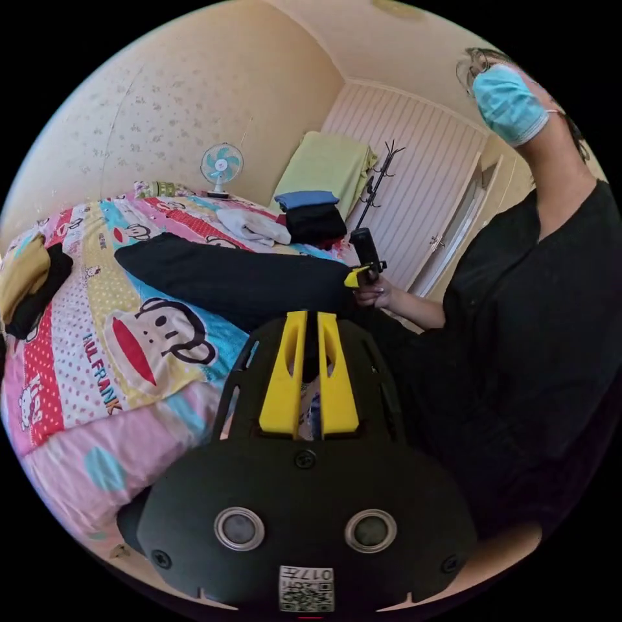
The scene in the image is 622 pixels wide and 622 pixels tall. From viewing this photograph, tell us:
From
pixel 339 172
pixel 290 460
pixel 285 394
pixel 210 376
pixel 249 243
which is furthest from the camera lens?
pixel 339 172

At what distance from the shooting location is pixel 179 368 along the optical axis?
222 mm

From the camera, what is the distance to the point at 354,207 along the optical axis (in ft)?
7.322

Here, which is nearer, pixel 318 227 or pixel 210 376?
pixel 210 376

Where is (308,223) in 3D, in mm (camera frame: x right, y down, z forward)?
(-28, -460, 836)

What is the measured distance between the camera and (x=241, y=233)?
2.276 ft

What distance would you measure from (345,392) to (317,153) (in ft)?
9.351

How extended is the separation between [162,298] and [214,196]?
60.60 inches

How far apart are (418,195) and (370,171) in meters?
0.714

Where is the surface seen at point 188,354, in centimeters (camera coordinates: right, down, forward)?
(-19.6, 5.9, 24.5)

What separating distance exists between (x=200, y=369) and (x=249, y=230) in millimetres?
657

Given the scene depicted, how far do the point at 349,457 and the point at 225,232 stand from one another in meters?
0.903

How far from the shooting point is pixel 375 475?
0.133 feet

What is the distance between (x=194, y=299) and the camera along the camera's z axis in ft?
1.004

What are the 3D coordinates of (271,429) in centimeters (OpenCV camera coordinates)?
(-1.6, 4.2, 6.0)

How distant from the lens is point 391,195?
196.6cm

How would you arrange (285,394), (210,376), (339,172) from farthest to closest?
1. (339,172)
2. (210,376)
3. (285,394)

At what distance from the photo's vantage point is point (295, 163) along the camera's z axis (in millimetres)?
1985

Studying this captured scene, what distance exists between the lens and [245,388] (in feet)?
0.238

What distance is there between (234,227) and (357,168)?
2082 millimetres

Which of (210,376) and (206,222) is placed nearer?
(210,376)

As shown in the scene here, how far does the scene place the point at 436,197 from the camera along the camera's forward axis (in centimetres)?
174.1

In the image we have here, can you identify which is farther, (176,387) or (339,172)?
(339,172)
